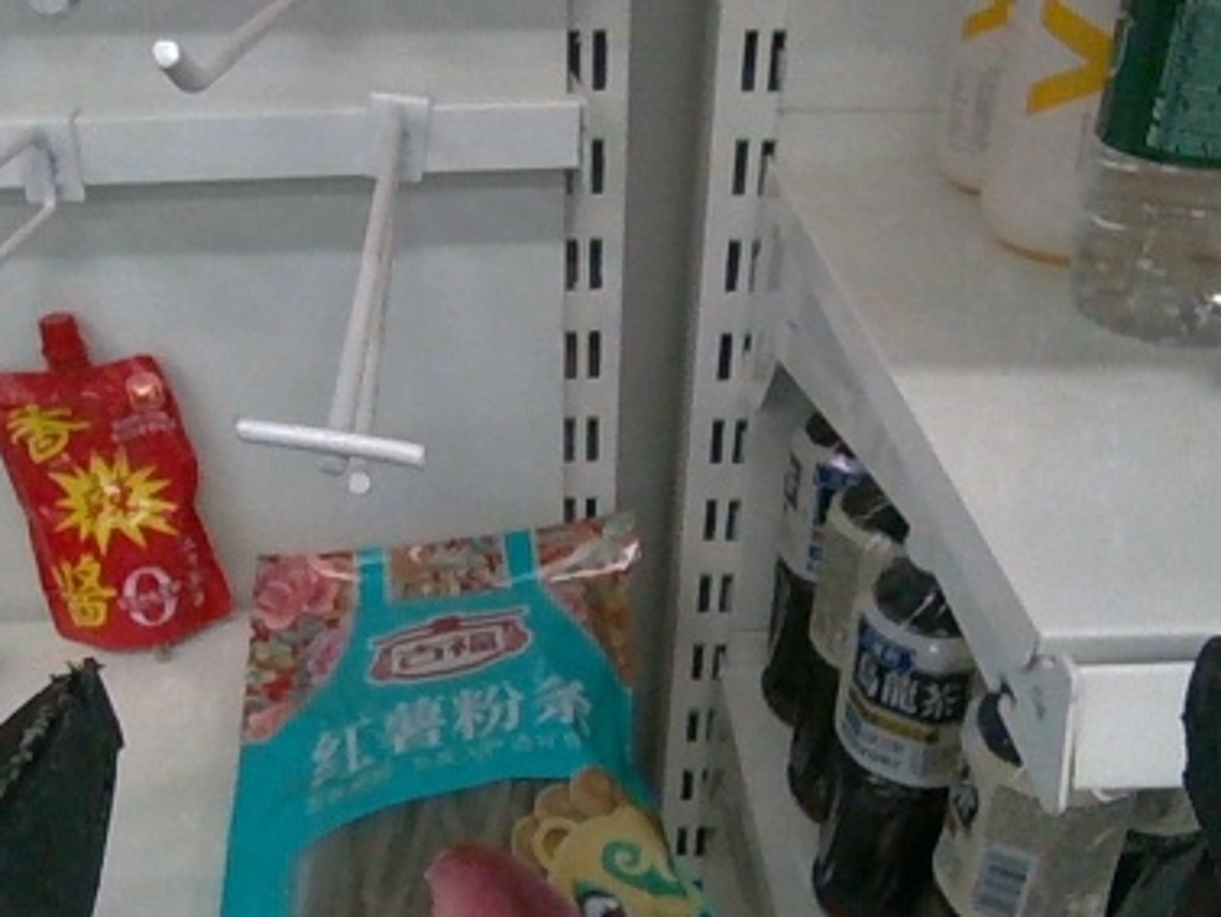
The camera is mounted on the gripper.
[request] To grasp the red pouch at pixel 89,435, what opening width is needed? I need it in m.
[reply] 0.085 metres
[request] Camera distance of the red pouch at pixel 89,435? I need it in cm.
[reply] 62.4 centimetres
